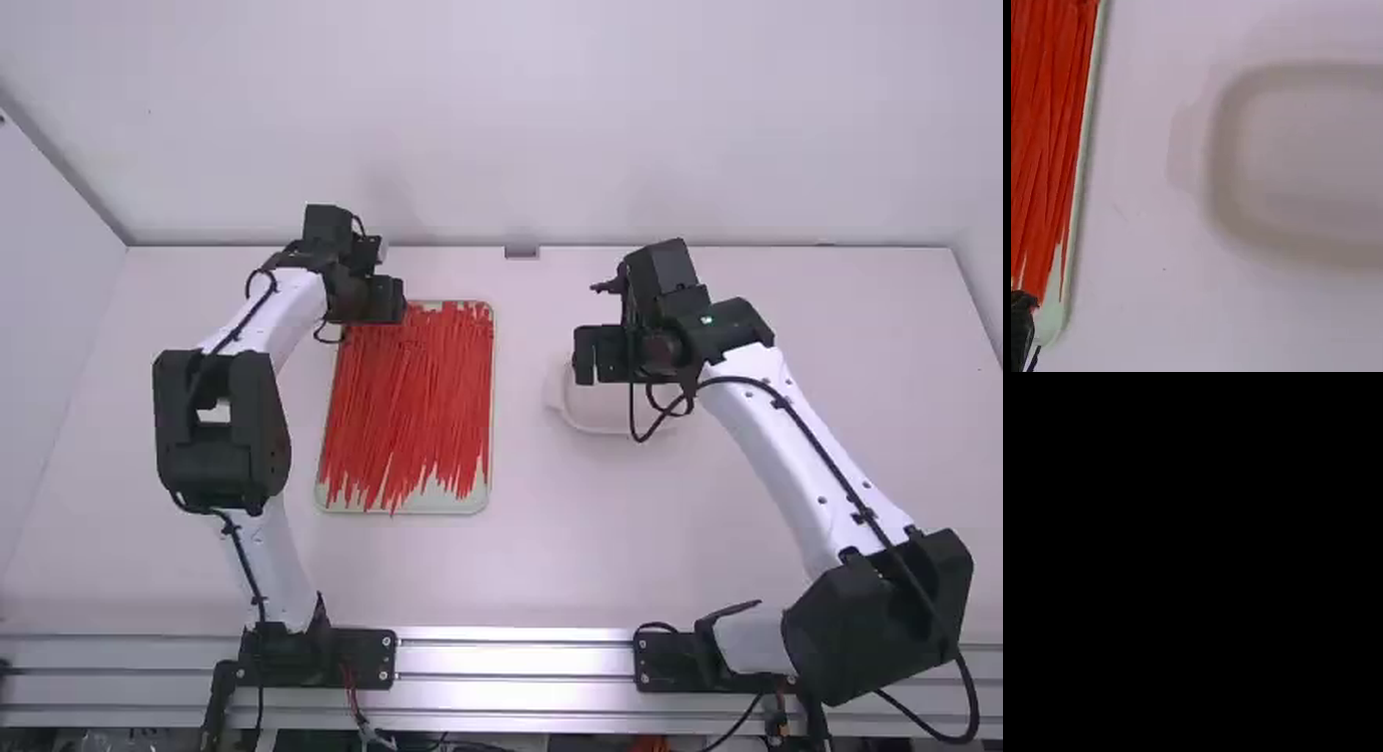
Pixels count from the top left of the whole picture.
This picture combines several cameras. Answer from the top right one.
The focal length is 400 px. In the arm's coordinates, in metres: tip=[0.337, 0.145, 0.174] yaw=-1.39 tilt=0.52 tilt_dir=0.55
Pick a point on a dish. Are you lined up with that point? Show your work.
Dish: pixel (1349, 162)
Going straight down, the gripper lands at: (1278, 219)
Gap right in the picture ≈ 0.052 m
Gap up in the picture ≈ 0.041 m
Picture right, in the arm's axes = (cos(yaw), sin(yaw)) = (cos(-1.39), sin(-1.39)) = (0.180, -0.984)
Picture up, in the arm's axes = (-sin(yaw), cos(yaw)) = (0.984, 0.180)
Move = gap right × picture right + gap up × picture up = 0.052 × (0.180, -0.984) + 0.041 × (0.984, 0.180) = (0.050, -0.044) m
Goal = tip + move = (0.337, 0.145) + (0.050, -0.044) = (0.387, 0.101) m
Length of the move = √(0.050² + (-0.044)²) = 0.067 m
Lined up (within 0.02 m)? 0.067 ≥ 0.02, so no
